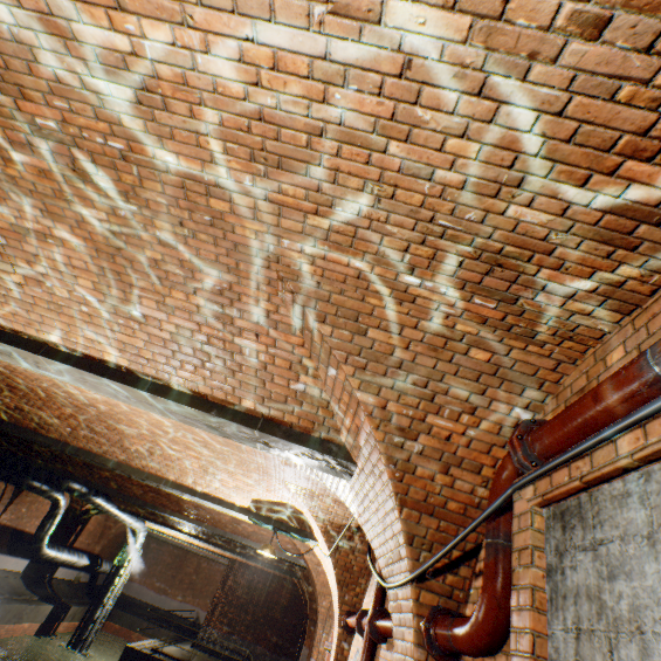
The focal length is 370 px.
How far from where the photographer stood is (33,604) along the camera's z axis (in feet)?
53.0

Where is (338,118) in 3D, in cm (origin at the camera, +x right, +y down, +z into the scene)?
(4, -96, 173)

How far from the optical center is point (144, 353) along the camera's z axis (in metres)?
3.73

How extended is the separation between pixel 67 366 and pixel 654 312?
4.96 metres

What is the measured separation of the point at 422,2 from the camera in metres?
1.30

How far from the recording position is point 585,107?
55.3 inches

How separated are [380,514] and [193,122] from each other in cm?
340

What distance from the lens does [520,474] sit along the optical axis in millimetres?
2424

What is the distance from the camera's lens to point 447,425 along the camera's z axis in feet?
9.36

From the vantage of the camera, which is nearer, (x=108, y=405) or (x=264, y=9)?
(x=264, y=9)

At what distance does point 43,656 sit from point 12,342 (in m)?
23.9

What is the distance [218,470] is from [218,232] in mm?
5899

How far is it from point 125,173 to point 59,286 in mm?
1715

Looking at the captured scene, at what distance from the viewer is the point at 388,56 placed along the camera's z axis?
148 centimetres

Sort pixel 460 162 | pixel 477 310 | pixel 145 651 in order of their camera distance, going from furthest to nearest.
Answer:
pixel 145 651 > pixel 477 310 > pixel 460 162

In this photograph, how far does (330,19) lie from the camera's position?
1.44m

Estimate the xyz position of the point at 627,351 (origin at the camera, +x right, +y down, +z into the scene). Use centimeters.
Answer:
(158, 12, 198)

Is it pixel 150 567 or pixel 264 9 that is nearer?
pixel 264 9

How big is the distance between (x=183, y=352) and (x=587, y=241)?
3225 millimetres

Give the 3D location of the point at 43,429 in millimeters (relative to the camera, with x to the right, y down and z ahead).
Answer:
(-6333, 2216, 8226)

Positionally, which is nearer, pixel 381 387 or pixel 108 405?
pixel 381 387

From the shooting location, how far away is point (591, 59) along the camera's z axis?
4.20ft

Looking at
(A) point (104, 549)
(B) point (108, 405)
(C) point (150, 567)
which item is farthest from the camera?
(C) point (150, 567)
